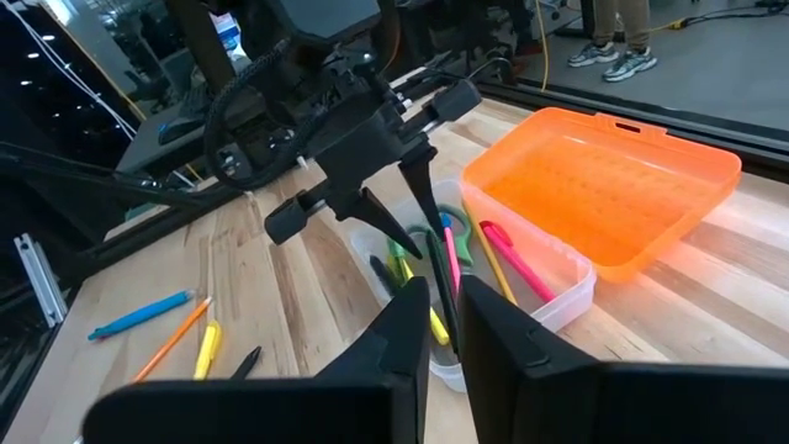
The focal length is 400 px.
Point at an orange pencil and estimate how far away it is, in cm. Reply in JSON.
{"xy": [201, 308], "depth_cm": 46.5}
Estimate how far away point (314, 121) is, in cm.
26.2
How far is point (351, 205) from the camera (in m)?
0.29
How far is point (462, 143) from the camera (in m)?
0.56
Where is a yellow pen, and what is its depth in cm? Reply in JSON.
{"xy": [210, 345], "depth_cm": 39.7}
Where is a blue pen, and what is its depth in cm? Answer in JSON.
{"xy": [160, 307], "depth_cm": 49.0}
